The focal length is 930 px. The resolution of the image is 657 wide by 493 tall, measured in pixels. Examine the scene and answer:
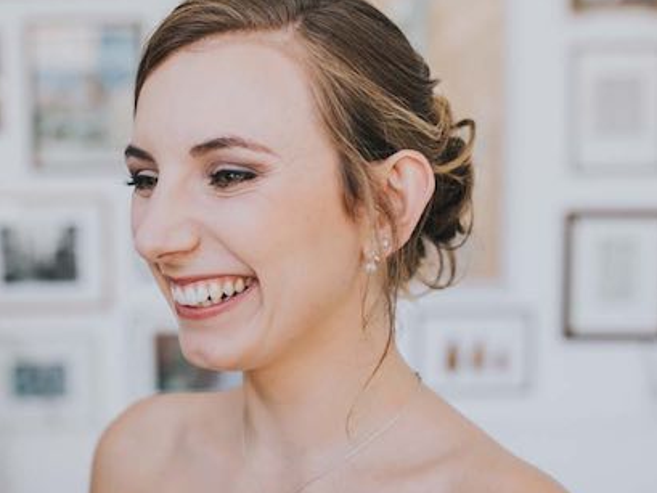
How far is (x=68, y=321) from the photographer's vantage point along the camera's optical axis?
2.77 m

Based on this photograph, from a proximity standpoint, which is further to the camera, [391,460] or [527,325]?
[527,325]

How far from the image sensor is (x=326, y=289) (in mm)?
1086

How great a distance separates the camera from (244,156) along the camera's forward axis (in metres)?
1.01

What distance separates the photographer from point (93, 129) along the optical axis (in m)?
2.74

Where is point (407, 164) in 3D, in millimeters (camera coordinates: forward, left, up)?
(1110, -91, 96)

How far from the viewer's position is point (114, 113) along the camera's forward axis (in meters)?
2.74

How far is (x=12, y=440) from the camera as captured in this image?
271cm

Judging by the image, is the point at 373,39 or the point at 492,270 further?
the point at 492,270

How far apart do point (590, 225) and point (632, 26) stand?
0.60 m

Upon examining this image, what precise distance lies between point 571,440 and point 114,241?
4.78 feet

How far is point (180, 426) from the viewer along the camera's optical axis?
4.58 feet

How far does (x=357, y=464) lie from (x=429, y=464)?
0.10 meters

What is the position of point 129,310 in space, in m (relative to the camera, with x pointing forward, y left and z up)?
(2.78, 0.60, -0.19)

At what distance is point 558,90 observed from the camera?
2.84 m

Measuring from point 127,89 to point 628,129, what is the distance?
4.87 ft

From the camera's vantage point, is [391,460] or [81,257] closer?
[391,460]

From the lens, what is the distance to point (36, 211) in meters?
2.74

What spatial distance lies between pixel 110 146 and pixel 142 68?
168 centimetres

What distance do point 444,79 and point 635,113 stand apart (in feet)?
1.87

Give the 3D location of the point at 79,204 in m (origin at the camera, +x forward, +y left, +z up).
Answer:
(2.75, 0.75, 0.13)
